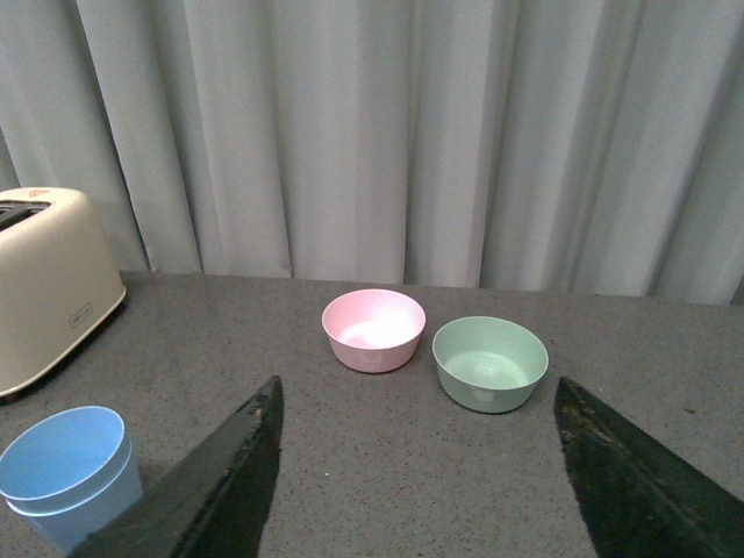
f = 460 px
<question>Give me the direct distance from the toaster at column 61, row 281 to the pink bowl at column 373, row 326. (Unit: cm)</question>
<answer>36.4 cm</answer>
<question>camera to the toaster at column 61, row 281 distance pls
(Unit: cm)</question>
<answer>51.9 cm</answer>
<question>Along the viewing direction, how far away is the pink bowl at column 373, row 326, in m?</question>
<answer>0.587 m</answer>
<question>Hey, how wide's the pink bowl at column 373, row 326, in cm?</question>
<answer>11.2 cm</answer>
